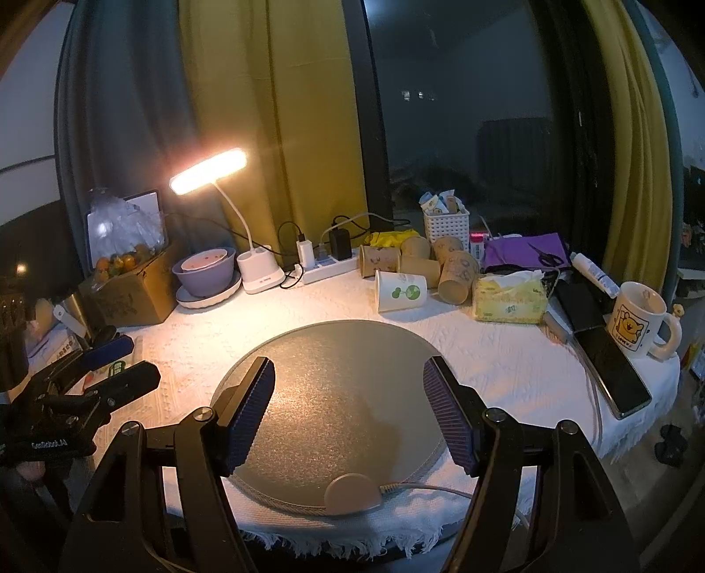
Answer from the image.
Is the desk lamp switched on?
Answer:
Yes, it's lit.
How far does the tissue pack at x=509, y=299 lie from the point of view of this shot? Don't use digits.
Answer:
three hundred fifty-seven millimetres
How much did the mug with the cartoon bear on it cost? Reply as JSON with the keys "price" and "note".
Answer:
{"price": null, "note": "The photo doesn't show what the mug cost."}
From where this photo was taken, how far away is the power strip at x=326, y=264? Don't use digits.
Answer:
six hundred twenty-five millimetres
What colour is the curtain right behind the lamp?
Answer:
Mustard yellow
